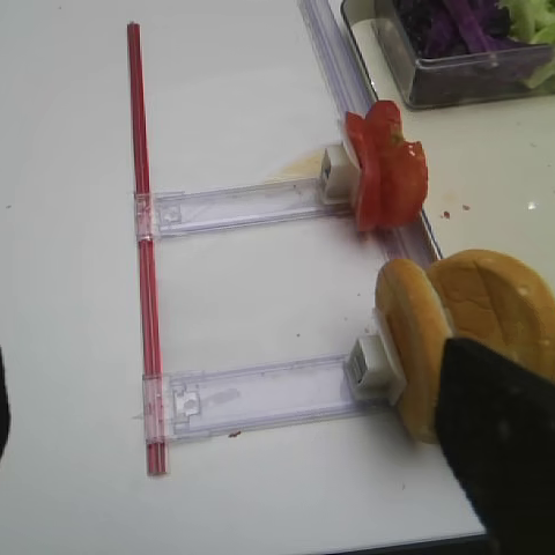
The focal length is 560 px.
- The bun halves near 479,318 sit on which side of the fingers, left or right?
- Right.
- fingertips to the bun halves near 479,318, forward component along the gripper's pointing direction only?
- Approximately 5.6 inches.
